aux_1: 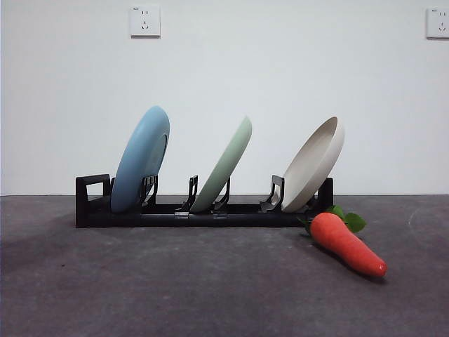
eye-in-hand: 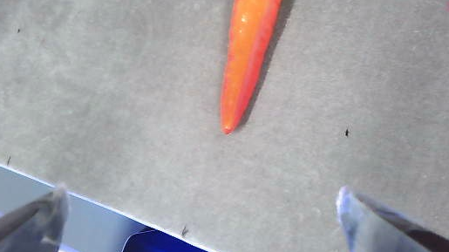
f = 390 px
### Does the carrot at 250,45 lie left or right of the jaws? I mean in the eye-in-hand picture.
right

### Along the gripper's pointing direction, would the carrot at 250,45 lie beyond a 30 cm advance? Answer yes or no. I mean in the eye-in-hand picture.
no

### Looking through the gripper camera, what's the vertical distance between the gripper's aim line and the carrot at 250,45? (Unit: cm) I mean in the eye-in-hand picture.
1.2 cm up

